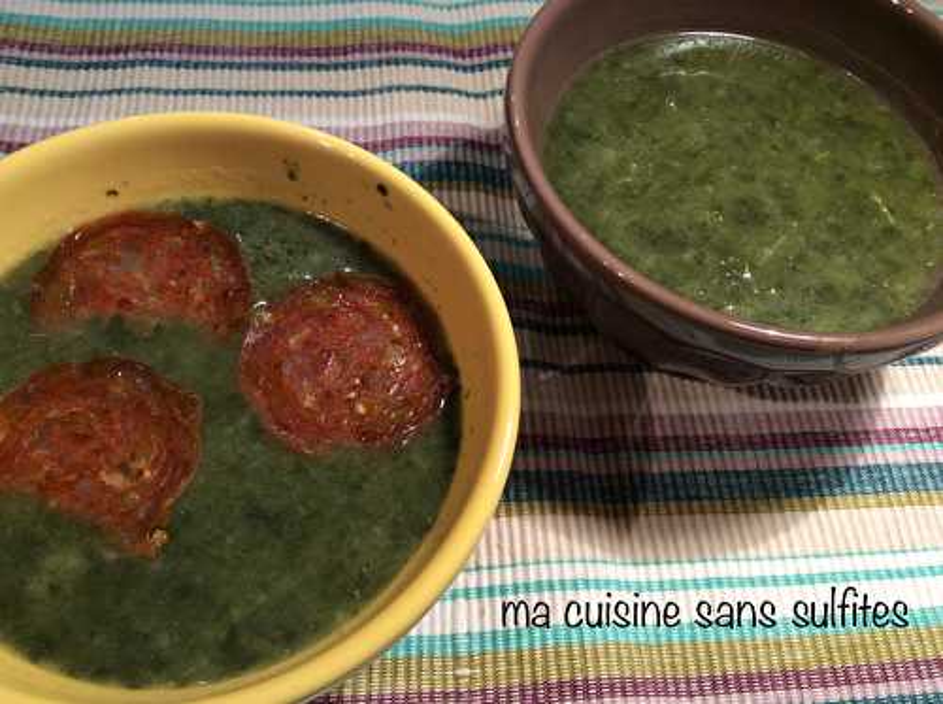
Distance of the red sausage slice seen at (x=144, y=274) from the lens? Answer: 12.7 inches
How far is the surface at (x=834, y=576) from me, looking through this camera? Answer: 13.6 inches
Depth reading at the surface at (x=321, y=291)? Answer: 12.8 inches
